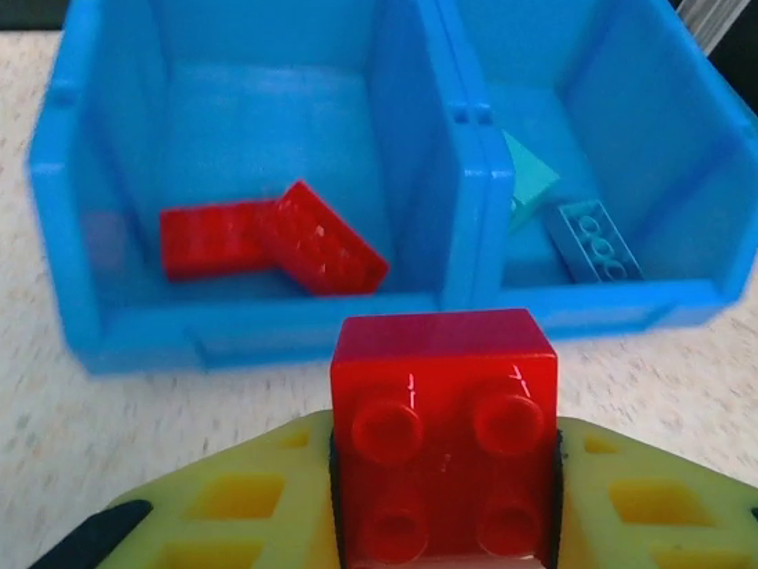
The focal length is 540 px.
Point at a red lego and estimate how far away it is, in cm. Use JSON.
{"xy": [446, 436], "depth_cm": 8.0}
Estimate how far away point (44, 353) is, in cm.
23.7
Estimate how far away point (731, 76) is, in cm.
52.8
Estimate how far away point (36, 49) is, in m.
0.332
